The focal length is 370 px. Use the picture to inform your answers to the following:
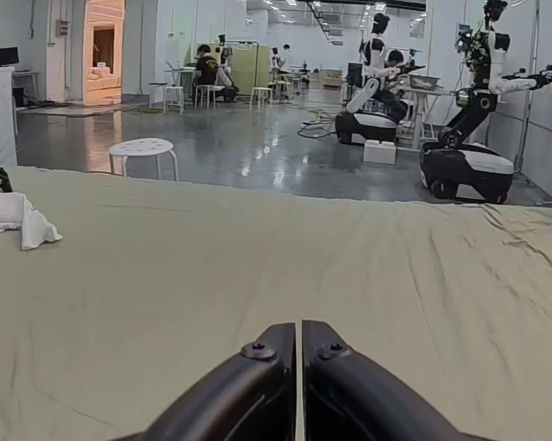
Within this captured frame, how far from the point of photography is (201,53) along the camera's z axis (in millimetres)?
6177

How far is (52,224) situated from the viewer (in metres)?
0.736

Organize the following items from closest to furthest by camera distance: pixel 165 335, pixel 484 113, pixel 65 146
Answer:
pixel 165 335 < pixel 484 113 < pixel 65 146

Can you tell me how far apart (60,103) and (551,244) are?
7953 mm

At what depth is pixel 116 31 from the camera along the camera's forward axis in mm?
6289

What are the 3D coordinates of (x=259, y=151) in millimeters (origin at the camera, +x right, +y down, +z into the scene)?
(-169, -690, 3619)

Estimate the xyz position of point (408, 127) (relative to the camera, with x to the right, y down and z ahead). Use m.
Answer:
(1.640, -1.132, 4.224)

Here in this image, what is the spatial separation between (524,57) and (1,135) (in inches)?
178.32

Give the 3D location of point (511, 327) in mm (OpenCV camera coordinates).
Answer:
(348, 175, 466)

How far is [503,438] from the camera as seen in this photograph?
0.993 feet

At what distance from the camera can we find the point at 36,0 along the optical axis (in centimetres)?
551.3

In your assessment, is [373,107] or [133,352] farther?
[373,107]

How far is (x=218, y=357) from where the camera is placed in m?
0.436

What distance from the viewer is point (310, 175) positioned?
2.918 meters

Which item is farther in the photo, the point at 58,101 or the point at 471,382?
the point at 58,101

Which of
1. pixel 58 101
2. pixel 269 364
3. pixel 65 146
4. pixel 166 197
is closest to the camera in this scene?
pixel 269 364

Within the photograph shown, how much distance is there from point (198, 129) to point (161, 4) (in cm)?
333.8

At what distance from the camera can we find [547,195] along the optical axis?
2.361m

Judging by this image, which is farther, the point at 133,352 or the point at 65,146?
the point at 65,146

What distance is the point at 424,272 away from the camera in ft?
2.063

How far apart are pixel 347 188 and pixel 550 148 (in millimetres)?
1717

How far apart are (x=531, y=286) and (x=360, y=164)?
281.9cm

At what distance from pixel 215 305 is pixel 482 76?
8.131ft
